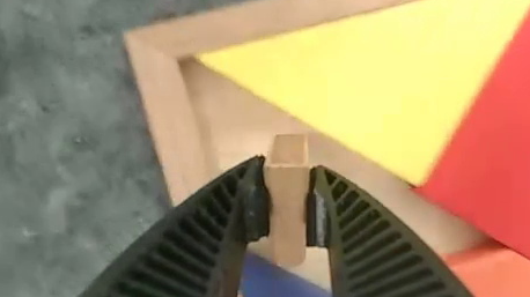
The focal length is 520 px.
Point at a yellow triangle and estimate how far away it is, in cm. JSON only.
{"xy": [387, 81], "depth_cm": 13.6}
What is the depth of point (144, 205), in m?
0.138
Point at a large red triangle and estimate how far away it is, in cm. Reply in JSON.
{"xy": [508, 170], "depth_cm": 14.6}
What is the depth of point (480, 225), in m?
0.147
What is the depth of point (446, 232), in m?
0.152
